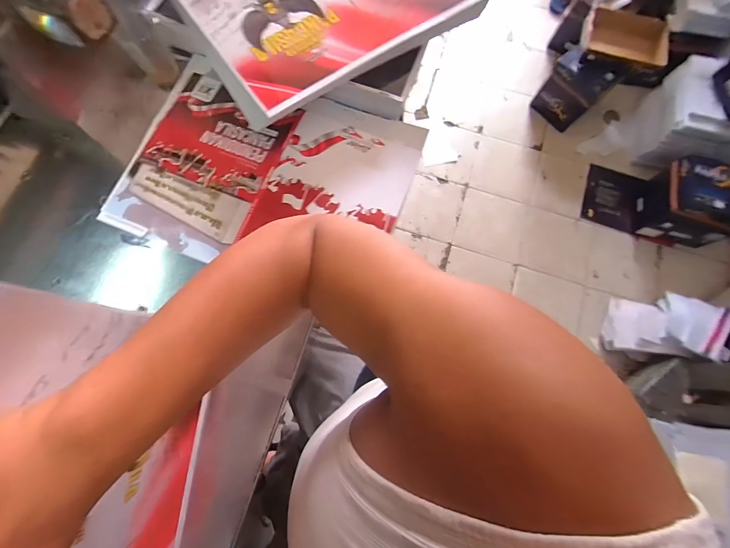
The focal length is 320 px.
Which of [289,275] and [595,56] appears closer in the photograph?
[289,275]

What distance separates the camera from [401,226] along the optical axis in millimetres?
1365

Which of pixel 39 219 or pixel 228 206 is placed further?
pixel 39 219

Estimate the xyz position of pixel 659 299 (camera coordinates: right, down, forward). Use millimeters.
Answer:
(1010, 86, 1099)

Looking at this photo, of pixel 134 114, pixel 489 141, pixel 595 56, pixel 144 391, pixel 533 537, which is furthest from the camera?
pixel 489 141

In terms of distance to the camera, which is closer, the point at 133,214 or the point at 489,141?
the point at 133,214

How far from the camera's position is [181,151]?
52.0 centimetres

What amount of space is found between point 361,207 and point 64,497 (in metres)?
0.431

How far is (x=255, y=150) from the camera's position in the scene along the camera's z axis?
52.4 centimetres

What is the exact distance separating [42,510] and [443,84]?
67.70 inches

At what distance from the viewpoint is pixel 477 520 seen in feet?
0.473

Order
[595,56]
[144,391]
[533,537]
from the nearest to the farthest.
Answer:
[533,537] → [144,391] → [595,56]

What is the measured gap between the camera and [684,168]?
1.076m

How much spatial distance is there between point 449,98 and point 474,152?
0.290 m

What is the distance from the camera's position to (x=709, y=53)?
113.2cm

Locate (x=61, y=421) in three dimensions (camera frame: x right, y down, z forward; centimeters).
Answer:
(-16.3, 7.9, 17.1)

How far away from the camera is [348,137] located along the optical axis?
536 mm

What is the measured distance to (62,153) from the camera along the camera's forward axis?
0.668m

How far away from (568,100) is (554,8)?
2.122 feet

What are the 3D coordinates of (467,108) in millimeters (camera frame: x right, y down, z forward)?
(471, -759, 1471)

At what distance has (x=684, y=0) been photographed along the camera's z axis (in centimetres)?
123.2

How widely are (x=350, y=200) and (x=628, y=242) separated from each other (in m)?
1.296

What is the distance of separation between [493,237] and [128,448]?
54.17 inches
